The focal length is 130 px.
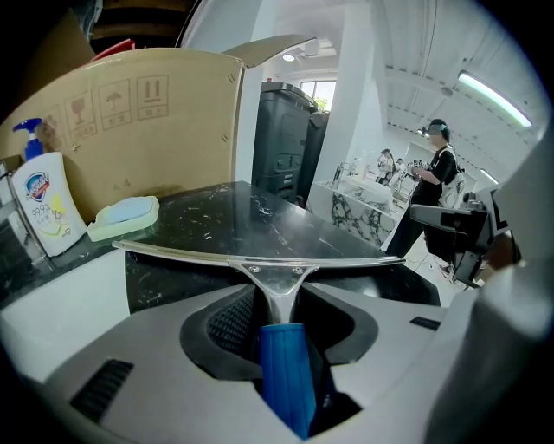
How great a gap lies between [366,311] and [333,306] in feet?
0.06

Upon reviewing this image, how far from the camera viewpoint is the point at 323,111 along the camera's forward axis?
1.04 meters

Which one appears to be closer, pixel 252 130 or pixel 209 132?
pixel 209 132

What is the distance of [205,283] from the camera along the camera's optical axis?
0.362ft

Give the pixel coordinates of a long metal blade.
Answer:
[259, 257]

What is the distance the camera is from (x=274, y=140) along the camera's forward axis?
768 millimetres

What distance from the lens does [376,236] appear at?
547 millimetres

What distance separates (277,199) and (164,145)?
25.2 cm

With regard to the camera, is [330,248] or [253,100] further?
[253,100]

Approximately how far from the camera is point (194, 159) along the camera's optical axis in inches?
9.15

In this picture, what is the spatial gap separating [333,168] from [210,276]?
125.2 cm

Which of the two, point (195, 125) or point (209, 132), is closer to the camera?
point (195, 125)

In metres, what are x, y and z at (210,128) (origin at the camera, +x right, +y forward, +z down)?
(-0.133, 0.215, -0.187)

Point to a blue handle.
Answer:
(285,372)

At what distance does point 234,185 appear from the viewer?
330mm

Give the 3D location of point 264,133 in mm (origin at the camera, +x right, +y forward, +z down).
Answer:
(-77, 735, -552)

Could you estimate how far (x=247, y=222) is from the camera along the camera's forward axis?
0.20m

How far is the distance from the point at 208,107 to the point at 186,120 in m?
0.05

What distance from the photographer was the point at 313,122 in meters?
1.13
